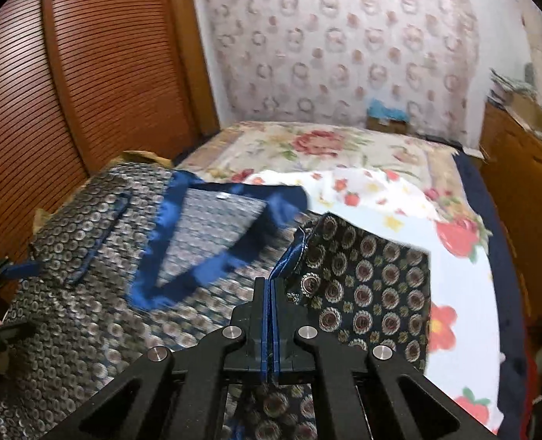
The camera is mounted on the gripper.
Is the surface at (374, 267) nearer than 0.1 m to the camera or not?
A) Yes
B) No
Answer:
B
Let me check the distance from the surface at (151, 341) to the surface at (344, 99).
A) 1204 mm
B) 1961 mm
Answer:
B
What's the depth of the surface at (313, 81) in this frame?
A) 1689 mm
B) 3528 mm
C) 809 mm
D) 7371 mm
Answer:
A
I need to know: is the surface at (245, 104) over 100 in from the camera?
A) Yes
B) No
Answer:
B
